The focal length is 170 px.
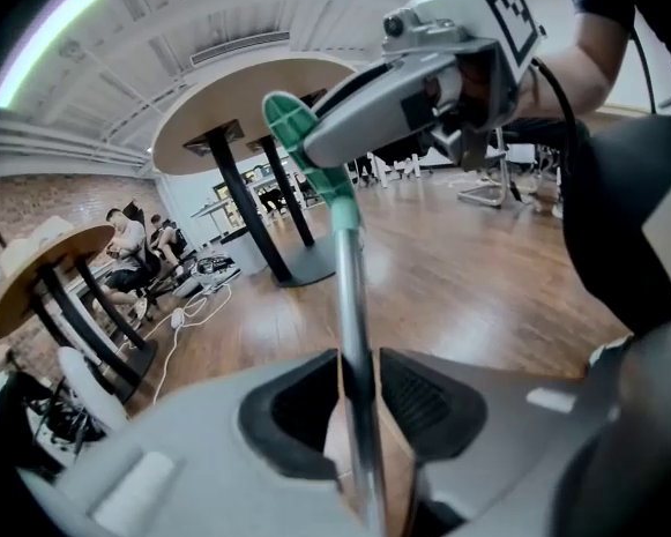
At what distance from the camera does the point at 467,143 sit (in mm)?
93

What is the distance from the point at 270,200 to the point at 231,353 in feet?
13.009

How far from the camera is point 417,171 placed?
95.90 inches

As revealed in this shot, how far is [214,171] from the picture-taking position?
12.235ft

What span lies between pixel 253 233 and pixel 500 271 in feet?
3.112

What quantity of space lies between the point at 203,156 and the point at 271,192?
3414 millimetres

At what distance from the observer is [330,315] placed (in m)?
0.552

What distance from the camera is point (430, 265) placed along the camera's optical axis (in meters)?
0.585

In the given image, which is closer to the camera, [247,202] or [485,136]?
[485,136]

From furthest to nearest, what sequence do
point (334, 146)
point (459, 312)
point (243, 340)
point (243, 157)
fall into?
point (243, 157) → point (243, 340) → point (459, 312) → point (334, 146)

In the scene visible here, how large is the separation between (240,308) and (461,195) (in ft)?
5.121

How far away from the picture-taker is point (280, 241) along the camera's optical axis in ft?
5.082

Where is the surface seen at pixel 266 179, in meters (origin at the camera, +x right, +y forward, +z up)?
(-1.165, 2.602, 1.464)

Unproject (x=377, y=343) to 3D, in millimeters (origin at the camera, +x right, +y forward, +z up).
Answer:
(103, 411, -191)

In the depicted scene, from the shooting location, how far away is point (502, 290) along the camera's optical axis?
1.204 ft

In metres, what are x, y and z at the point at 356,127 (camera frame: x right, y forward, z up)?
(0.009, 0.070, 0.069)

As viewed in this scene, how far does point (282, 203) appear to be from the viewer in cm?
402.2

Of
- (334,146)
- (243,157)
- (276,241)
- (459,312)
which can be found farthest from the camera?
(276,241)

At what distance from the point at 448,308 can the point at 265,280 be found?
900 mm

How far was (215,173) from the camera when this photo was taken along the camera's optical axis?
3.765 meters

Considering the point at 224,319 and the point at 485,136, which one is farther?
the point at 224,319

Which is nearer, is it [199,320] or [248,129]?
[248,129]

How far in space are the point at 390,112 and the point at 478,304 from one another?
502mm
